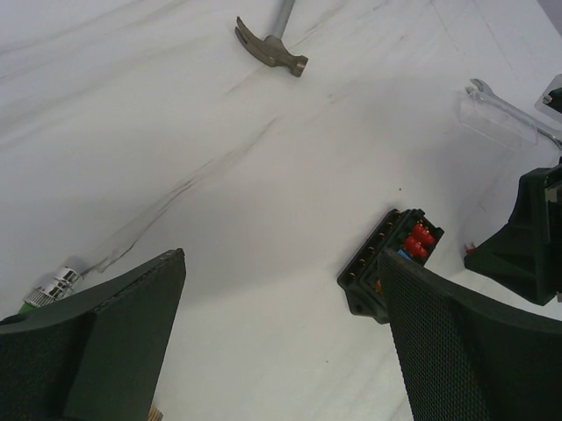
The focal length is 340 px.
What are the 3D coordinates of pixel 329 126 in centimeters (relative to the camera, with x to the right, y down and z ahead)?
(4.8, -8.4, 33.7)

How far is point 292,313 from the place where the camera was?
260 millimetres

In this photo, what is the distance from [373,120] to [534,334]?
32.3 centimetres

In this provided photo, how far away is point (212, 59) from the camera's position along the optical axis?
32.2 cm

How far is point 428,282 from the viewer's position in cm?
10.4

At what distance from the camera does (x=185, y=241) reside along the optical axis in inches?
10.08

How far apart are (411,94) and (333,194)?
176 millimetres

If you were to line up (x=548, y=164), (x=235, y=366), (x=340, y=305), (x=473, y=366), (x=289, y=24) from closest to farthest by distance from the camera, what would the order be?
(x=473, y=366), (x=235, y=366), (x=340, y=305), (x=289, y=24), (x=548, y=164)

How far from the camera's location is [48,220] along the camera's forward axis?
23.4 cm

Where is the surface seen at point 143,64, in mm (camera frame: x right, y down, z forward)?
(-120, -129, 298)

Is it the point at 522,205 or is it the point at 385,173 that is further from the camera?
the point at 385,173

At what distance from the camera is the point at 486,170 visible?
38.3cm

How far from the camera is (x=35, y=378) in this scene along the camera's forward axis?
6.4 centimetres

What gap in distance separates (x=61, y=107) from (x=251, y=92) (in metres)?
0.158

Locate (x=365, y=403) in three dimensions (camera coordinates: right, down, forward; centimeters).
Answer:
(6.3, 14.2, 25.3)

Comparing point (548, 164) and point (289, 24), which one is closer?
point (289, 24)

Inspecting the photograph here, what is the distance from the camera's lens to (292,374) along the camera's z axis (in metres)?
0.245

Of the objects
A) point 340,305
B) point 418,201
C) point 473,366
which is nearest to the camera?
point 473,366

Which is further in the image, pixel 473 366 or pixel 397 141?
pixel 397 141

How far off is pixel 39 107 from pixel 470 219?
0.396 meters

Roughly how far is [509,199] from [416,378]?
1.142 feet

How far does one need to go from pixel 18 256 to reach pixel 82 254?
3.7cm

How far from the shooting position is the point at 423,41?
435 mm
